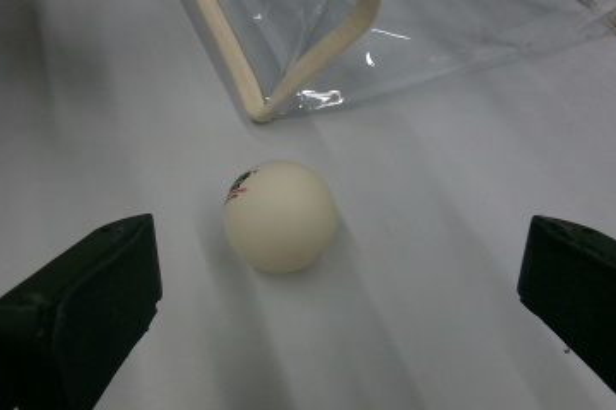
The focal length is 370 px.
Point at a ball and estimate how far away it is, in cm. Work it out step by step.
Pixel: (279, 216)
Edge pixels: (225, 216), (336, 216)
Apparent size = 336 - 225 = 111 px
Physical size: about 3.7 cm
Depth = focal length * physical size / apparent size = 370 * 3.7 / 111 = 12.3 cm
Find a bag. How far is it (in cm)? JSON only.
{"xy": [425, 43], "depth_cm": 21.4}
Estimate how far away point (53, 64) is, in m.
0.186
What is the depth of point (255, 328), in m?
0.132
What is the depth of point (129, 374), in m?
0.122
